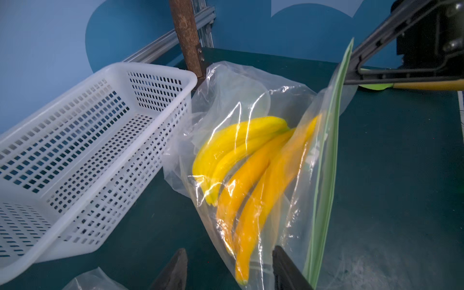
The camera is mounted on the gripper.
sideways alignment to the white holey plastic basket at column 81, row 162: Left by 31.6 cm.
